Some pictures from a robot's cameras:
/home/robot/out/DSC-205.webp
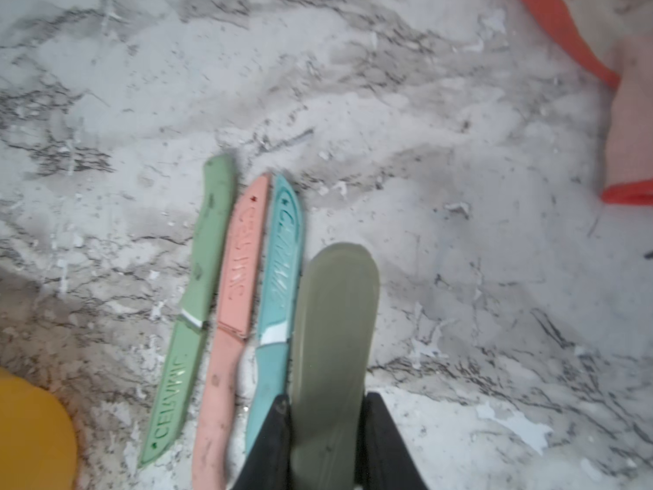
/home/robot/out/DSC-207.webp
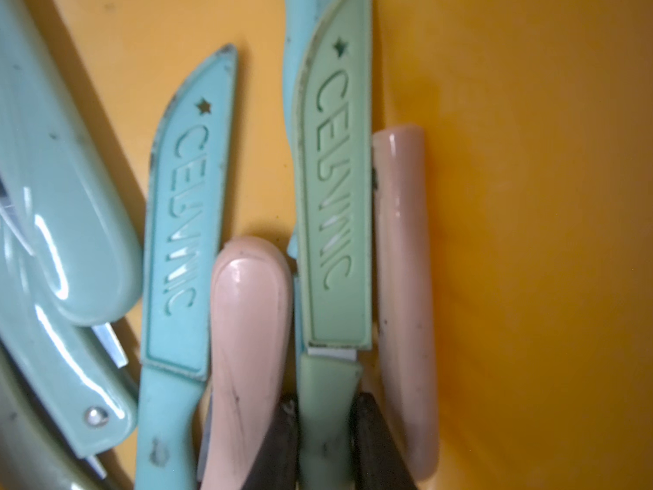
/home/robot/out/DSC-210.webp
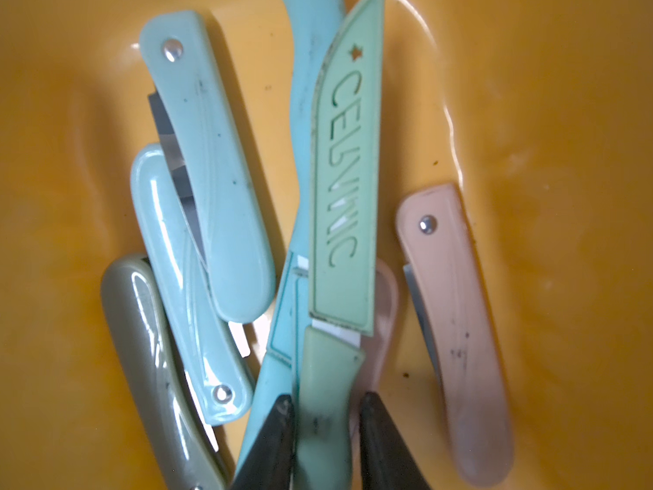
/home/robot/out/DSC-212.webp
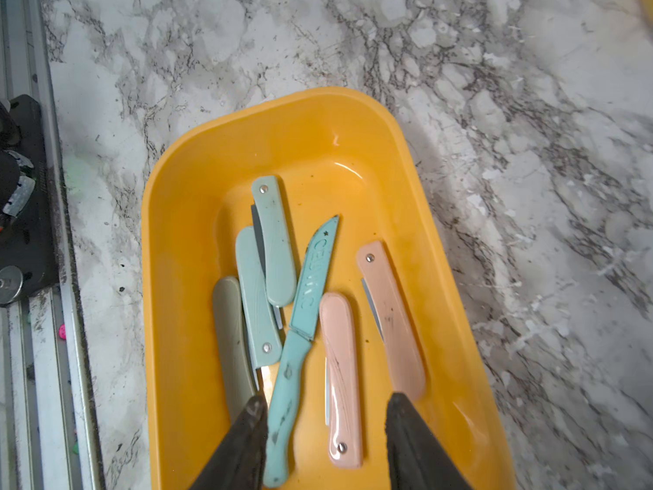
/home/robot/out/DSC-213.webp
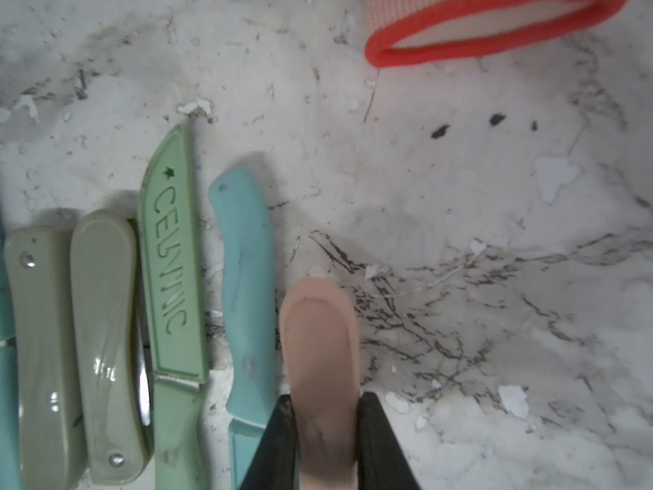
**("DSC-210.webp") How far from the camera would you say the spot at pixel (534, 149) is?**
7.9 centimetres

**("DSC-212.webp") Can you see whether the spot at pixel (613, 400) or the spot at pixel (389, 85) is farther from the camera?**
the spot at pixel (389, 85)

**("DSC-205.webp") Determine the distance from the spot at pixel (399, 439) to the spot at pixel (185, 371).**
13.9 centimetres

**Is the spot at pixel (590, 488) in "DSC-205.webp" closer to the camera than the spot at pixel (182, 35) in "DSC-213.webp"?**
no

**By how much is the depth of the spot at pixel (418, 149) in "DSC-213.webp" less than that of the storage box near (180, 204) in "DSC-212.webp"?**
10.2 centimetres

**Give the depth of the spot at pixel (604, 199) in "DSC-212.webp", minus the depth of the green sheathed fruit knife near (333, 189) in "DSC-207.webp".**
13.8 centimetres

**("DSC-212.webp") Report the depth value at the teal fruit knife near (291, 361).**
19.7 centimetres

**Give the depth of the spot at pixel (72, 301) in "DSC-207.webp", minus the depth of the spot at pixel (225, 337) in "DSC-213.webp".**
-4.0 centimetres

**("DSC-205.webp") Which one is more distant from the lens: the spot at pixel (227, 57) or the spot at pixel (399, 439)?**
the spot at pixel (227, 57)

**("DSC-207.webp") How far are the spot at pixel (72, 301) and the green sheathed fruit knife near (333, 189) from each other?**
7.1 centimetres

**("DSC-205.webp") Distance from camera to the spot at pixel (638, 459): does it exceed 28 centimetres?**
no

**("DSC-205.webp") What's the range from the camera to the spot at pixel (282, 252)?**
16.2 centimetres

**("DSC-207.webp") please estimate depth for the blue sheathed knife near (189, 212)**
7.7 centimetres

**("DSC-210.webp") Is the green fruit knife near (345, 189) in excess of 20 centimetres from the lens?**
no

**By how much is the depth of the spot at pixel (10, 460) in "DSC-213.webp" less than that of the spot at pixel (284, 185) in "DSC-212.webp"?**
13.3 centimetres

